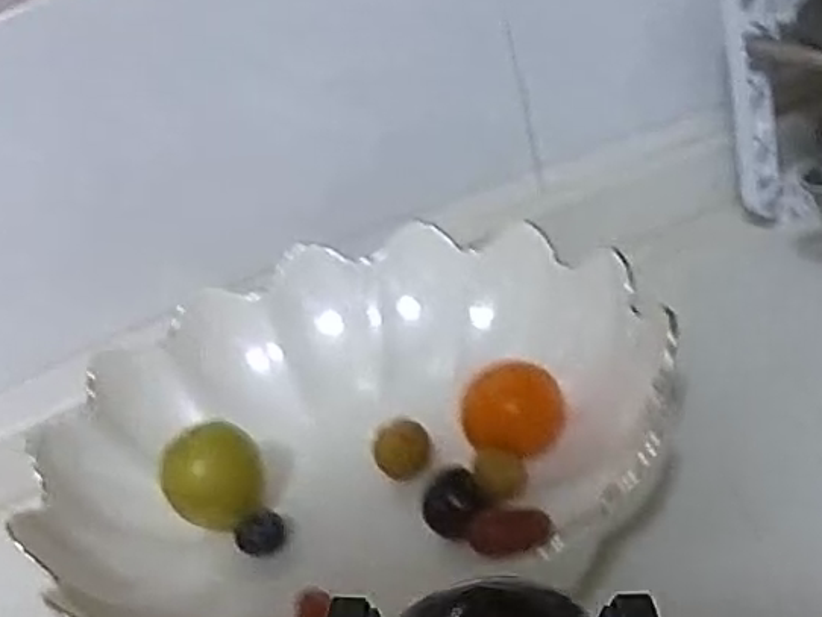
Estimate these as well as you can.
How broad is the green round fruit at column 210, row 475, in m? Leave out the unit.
0.046
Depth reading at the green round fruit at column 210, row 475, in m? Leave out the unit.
0.391
